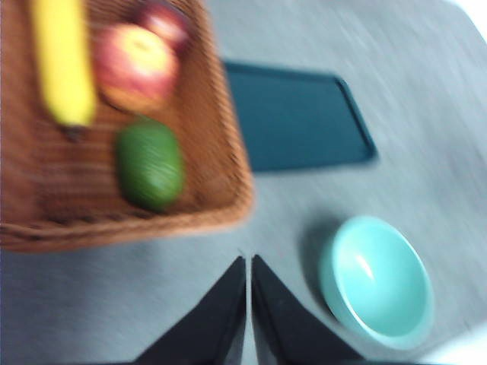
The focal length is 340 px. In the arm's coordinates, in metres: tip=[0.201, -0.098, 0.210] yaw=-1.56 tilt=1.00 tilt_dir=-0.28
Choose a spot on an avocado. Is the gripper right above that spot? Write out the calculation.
Avocado: at (150, 164)
Spot straight below the gripper: (149, 345)
Offset right in the picture ≈ -0.031 m
Offset up in the picture ≈ 0.119 m
Picture right, in the arm's axes = (cos(yaw), sin(yaw)) = (cos(-1.56), sin(-1.56)) = (0.011, -1.000)
Picture up, in the arm's axes = (-sin(yaw), cos(yaw)) = (1.000, 0.011)
Move = offset right × picture right + offset up × picture up = -0.031 × (0.011, -1.000) + 0.119 × (1.000, 0.011) = (0.119, 0.032) m
Goal = tip + move = (0.201, -0.098) + (0.119, 0.032) = (0.320, -0.066) m
Length of the move = √(0.119² + 0.032²) = 0.123 m
Lined up (within 0.02 m)? 0.123 ≥ 0.02, so no
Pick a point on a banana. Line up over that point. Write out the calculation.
Banana: at (63, 64)
Spot straight below the gripper: (149, 345)
Offset right in the picture ≈ -0.114 m
Offset up in the picture ≈ 0.198 m
Picture right, in the arm's axes = (cos(yaw), sin(yaw)) = (cos(-1.56), sin(-1.56)) = (0.011, -1.000)
Picture up, in the arm's axes = (-sin(yaw), cos(yaw)) = (1.000, 0.011)
Move = offset right × picture right + offset up × picture up = -0.114 × (0.011, -1.000) + 0.198 × (1.000, 0.011) = (0.197, 0.116) m
Goal = tip + move = (0.201, -0.098) + (0.197, 0.116) = (0.398, 0.018) m
Length of the move = √(0.197² + 0.116²) = 0.229 m
Lined up to begin with (within 0.02 m)? 0.229 ≥ 0.02, so no
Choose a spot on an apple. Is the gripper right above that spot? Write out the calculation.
Apple: at (138, 64)
Spot straight below the gripper: (149, 345)
Offset right in the picture ≈ -0.058 m
Offset up in the picture ≈ 0.205 m
Picture right, in the arm's axes = (cos(yaw), sin(yaw)) = (cos(-1.56), sin(-1.56)) = (0.011, -1.000)
Picture up, in the arm's axes = (-sin(yaw), cos(yaw)) = (1.000, 0.011)
Move = offset right × picture right + offset up × picture up = -0.058 × (0.011, -1.000) + 0.205 × (1.000, 0.011) = (0.204, 0.060) m
Goal = tip + move = (0.201, -0.098) + (0.204, 0.060) = (0.405, -0.038) m
Length of the move = √(0.204² + 0.060²) = 0.213 m
Lined up (within 0.02 m)? 0.213 ≥ 0.02, so no
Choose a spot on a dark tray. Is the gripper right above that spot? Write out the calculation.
Dark tray: at (297, 114)
Spot straight below the gripper: (149, 345)
Offset right in the picture ≈ 0.151 m
Offset up in the picture ≈ 0.296 m
Picture right, in the arm's axes = (cos(yaw), sin(yaw)) = (cos(-1.56), sin(-1.56)) = (0.011, -1.000)
Picture up, in the arm's axes = (-sin(yaw), cos(yaw)) = (1.000, 0.011)
Move = offset right × picture right + offset up × picture up = 0.151 × (0.011, -1.000) + 0.296 × (1.000, 0.011) = (0.298, -0.148) m
Goal = tip + move = (0.201, -0.098) + (0.298, -0.148) = (0.499, -0.246) m
Length of the move = √(0.298² + (-0.148)²) = 0.333 m
Lined up (within 0.02 m)? 0.333 ≥ 0.02, so no
